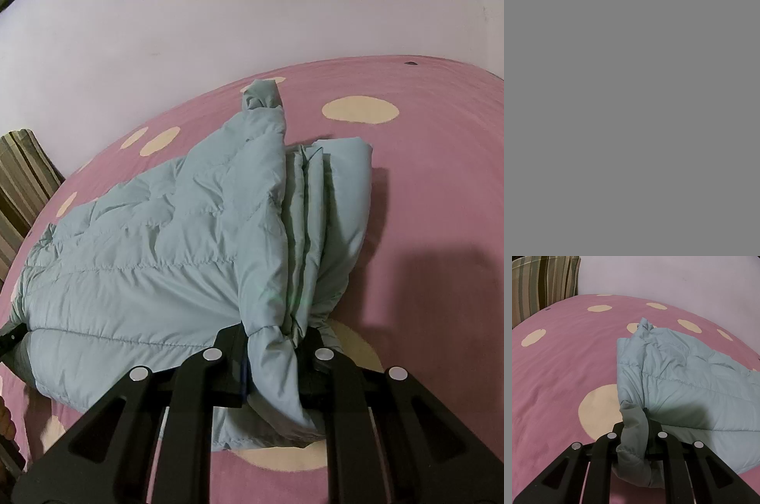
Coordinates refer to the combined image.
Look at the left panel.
The estimated depth of the jacket located at column 153, row 241 from the camera is 18.3cm.
Looking at the bedspread located at column 463, row 174 and the spot at pixel column 418, row 262, the camera sits closer to the spot at pixel column 418, row 262.
The spot at pixel column 98, row 316 sits 16.2cm from the camera.
The depth at the spot at pixel column 130, row 97 is 65.4cm.
From the bedspread located at column 463, row 174 to the jacket located at column 153, row 241 it is 28.6cm.
Relative to the camera, the spot at pixel column 412, row 168 sits at a depth of 17.9cm.
The depth at the spot at pixel column 283, row 390 is 6.8cm.
